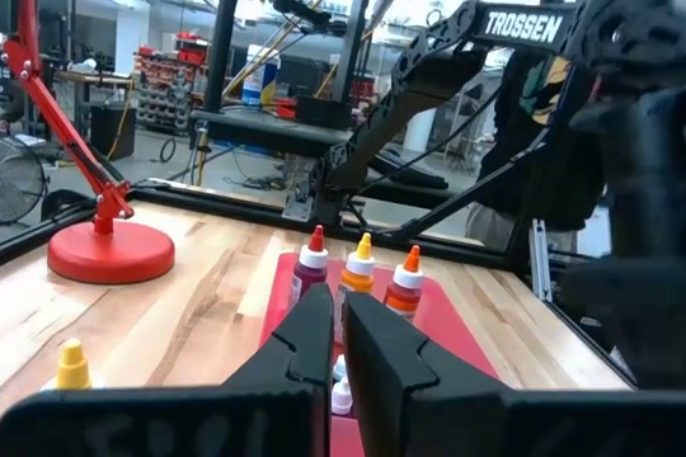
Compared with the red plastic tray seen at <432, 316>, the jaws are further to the left in the image.
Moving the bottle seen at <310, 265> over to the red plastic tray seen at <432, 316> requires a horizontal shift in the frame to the right.
